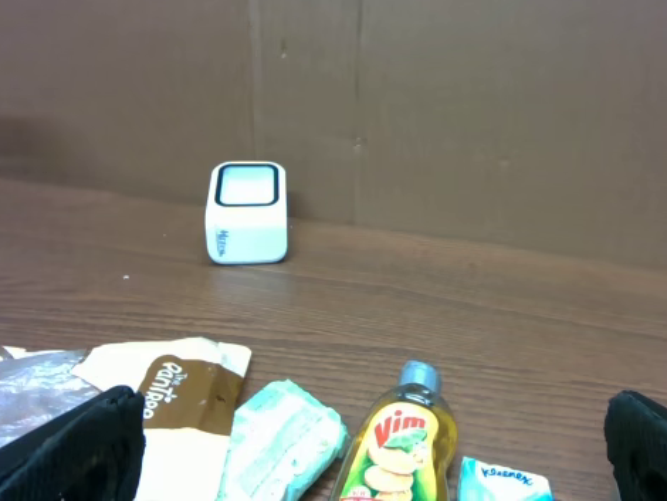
How far to go forward till I'm level with the teal packet at 495,477?
Options: 0.027 metres | 0.055 metres | 0.113 metres | 0.013 metres
0.113 metres
How far to go forward till I'm level with the bottle at 405,443?
Options: 0.501 metres | 0.119 metres | 0.245 metres
0.119 metres
how much do i slide the jaws over and up or down so they're lined up on the teal packet at 495,477
Options: right: 0.063 metres / up: 0.161 metres | right: 0.063 metres / down: 0.161 metres | left: 0.063 metres / down: 0.161 metres | left: 0.063 metres / up: 0.161 metres
right: 0.063 metres / down: 0.161 metres
